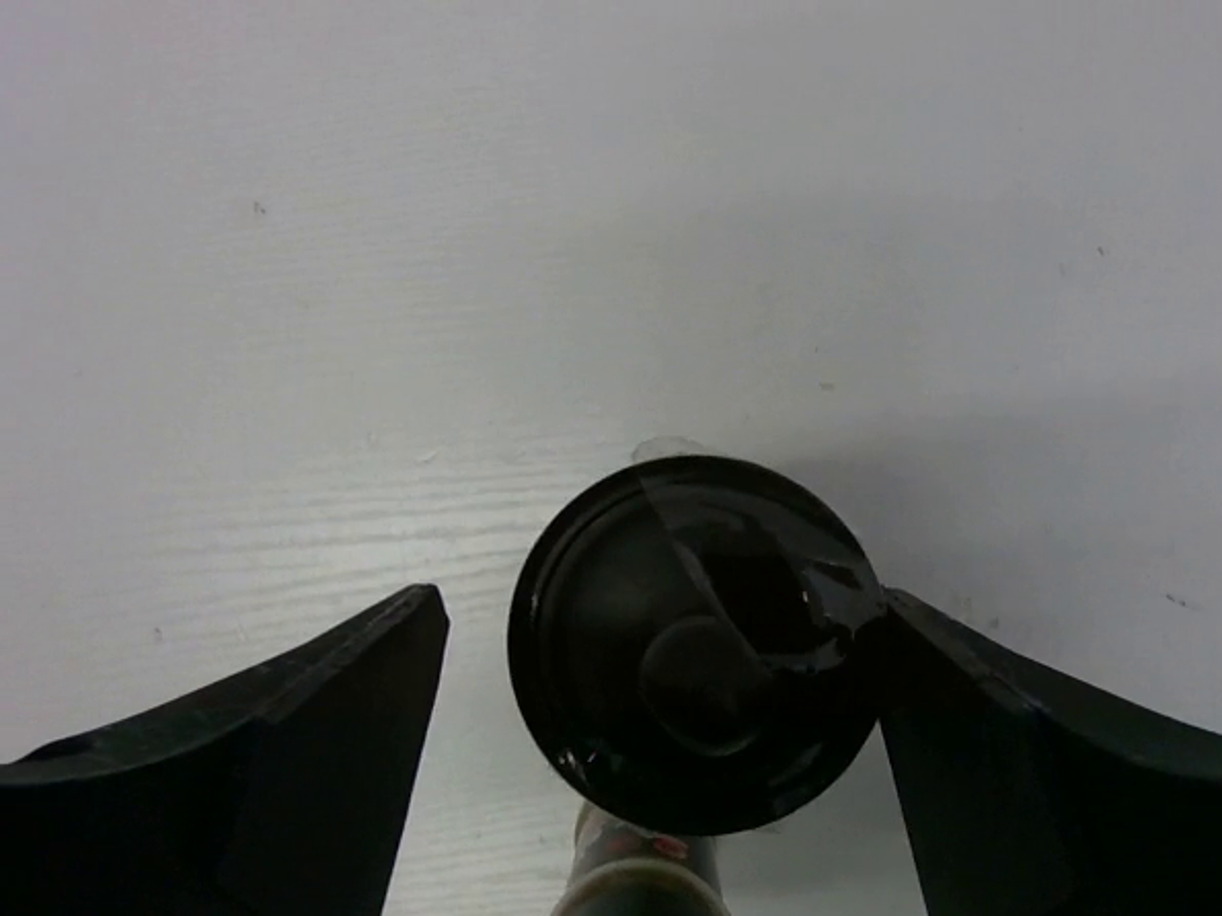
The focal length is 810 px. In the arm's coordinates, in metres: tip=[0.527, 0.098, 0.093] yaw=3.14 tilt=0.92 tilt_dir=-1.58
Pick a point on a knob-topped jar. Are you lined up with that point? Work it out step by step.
Knob-topped jar: at (695, 647)
Going straight down, the gripper lands at: (650, 603)
Gap right in the image ≈ 0.007 m
Gap up in the image ≈ -0.004 m
Image right, in the arm's axes = (cos(yaw), sin(yaw)) = (cos(3.14), sin(3.14)) = (-1.000, 0.002)
Image up, in the arm's axes = (-sin(yaw), cos(yaw)) = (-0.002, -1.000)
Move = gap right × image right + gap up × image up = 0.007 × (-1.000, 0.002) + (-0.004) × (-0.002, -1.000) = (-0.007, 0.004) m
New position = tip + move = (0.527, 0.098) + (-0.007, 0.004) = (0.520, 0.102) m
Length of the move = √((-0.007)² + 0.004²) = 0.008 m
Lined up (within 0.02 m)? 0.008 < 0.02, so yes
